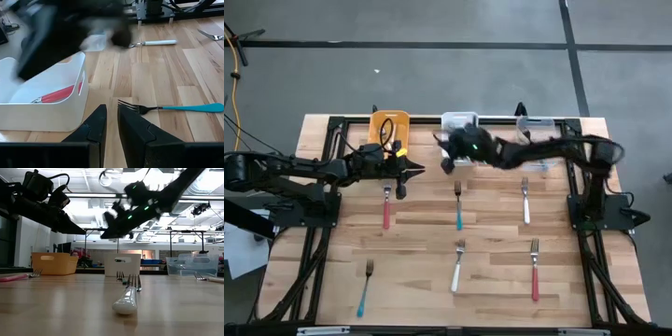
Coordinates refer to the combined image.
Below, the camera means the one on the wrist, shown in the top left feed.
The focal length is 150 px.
- Estimate the depth separation of the red fork at 57,95 relative to the spot at 140,150. Use mm. Use a full sentence.
- The offset in depth of the red fork at 57,95 relative to the spot at 140,150 is 248 mm.
- Estimate the depth separation of the spot at 184,74 relative to the spot at 121,108. Use mm. Use a full sentence.
- The offset in depth of the spot at 184,74 relative to the spot at 121,108 is 242 mm.
- Estimate the depth separation of the spot at 9,43 relative to the spot at 199,119. Use mm. Use a full sentence.
- The offset in depth of the spot at 9,43 relative to the spot at 199,119 is 2574 mm.
- For the log: distance between the spot at 184,74 and the red fork at 57,95 (mm)? Reply in plain English.
- Straight-line distance, the spot at 184,74 to the red fork at 57,95: 279 mm.
- Could you estimate how far the spot at 52,134 is from the camera (mm)? Tell me briefly.
- The depth at the spot at 52,134 is 253 mm.
- Tell me the distance from the viewpoint to the spot at 159,112. Use mm. Use a full sentence.
- Measured from the camera, the spot at 159,112 is 271 mm away.
- Please estimate how far the spot at 159,112 lies from the spot at 121,108. Use mm. Use a full sentence.
- Taking depth into account, the spot at 159,112 and the spot at 121,108 are 191 mm apart.
